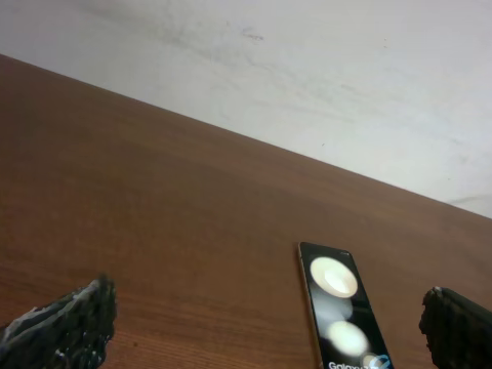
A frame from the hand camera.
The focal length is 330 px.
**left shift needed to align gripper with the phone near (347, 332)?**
No.

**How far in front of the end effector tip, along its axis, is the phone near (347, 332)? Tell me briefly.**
It's 0.149 meters.

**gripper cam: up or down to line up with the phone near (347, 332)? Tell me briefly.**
Down, in the image.

